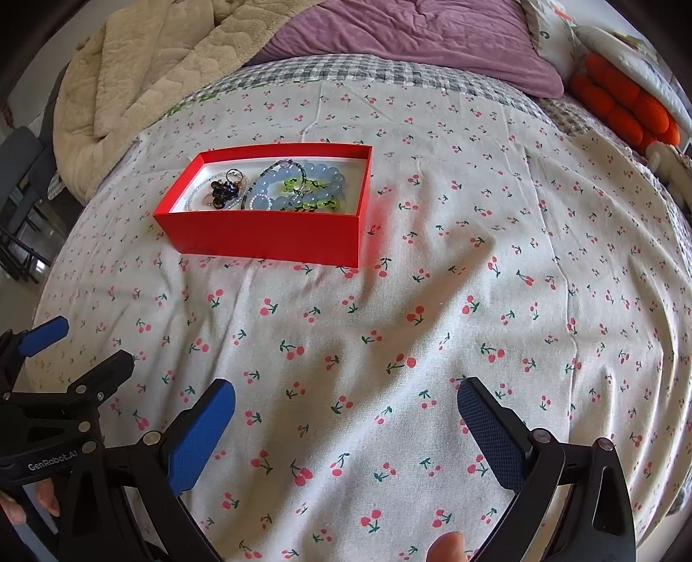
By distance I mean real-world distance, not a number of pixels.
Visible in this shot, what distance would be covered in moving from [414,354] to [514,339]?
8.4cm

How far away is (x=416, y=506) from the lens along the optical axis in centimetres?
12.8

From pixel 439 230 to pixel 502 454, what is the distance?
190mm

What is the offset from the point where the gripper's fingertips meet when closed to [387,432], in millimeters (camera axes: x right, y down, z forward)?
(24, 43, 22)

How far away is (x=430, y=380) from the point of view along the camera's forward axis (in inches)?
6.50

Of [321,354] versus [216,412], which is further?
[321,354]

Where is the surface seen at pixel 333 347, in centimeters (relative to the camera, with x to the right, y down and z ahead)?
(-0.9, 2.9, 18.1)

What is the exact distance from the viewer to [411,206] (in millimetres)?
230

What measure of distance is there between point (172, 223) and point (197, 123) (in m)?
0.307

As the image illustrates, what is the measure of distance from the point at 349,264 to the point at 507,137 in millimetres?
322

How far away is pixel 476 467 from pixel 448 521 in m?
0.042

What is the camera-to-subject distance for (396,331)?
179mm

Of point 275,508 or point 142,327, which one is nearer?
point 275,508

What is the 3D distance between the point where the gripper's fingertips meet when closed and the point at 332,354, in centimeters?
5.0

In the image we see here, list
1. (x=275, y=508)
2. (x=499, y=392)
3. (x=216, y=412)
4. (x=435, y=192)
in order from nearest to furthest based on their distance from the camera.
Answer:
(x=216, y=412) → (x=275, y=508) → (x=499, y=392) → (x=435, y=192)

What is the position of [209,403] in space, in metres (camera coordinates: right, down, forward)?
(-0.051, 0.037, 0.085)

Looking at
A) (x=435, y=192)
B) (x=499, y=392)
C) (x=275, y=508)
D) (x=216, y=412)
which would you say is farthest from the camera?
(x=435, y=192)

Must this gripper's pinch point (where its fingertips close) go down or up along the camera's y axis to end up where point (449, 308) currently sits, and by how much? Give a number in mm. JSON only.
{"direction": "up", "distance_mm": 34}

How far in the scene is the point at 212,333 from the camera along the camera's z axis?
0.615 feet

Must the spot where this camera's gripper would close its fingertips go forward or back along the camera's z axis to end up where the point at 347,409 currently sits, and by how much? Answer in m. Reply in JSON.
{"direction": "forward", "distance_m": 0.026}

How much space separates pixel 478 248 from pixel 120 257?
0.375 m

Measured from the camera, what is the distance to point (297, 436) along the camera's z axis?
0.152 meters

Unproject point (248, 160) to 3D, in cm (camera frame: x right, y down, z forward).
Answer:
(-9.5, -13.8, 21.6)

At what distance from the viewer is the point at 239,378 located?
0.569 ft

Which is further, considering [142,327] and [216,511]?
[142,327]

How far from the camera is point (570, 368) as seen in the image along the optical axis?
0.501 feet

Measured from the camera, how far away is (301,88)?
0.305 meters
